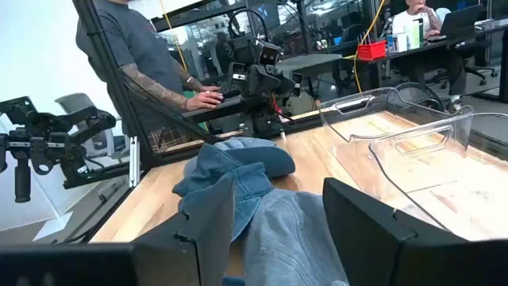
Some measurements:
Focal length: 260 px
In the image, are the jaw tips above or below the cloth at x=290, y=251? above
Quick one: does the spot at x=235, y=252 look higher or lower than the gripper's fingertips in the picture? lower
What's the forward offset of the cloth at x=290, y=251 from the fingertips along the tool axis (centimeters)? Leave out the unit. 11.1
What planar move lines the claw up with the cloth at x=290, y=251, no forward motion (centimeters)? 2.1 to the right, 13.9 down
